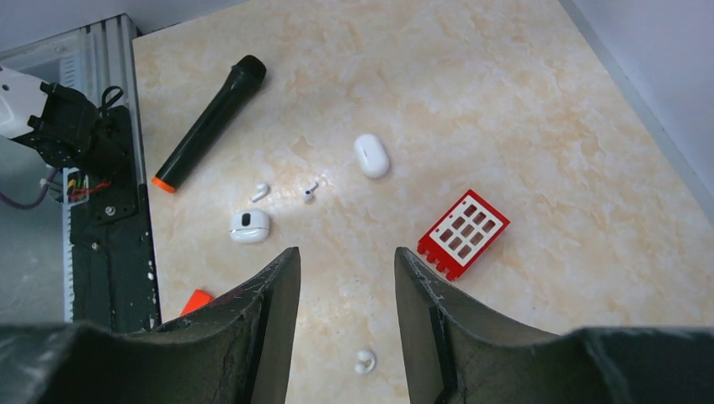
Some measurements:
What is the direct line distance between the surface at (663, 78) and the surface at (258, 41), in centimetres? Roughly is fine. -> 60 cm
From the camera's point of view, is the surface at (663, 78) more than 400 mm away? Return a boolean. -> true
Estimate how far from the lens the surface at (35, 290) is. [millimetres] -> 509 mm
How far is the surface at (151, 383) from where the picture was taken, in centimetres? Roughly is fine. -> 4 cm
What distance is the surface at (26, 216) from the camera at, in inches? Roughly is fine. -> 22 in
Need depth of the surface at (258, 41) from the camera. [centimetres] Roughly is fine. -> 62 cm
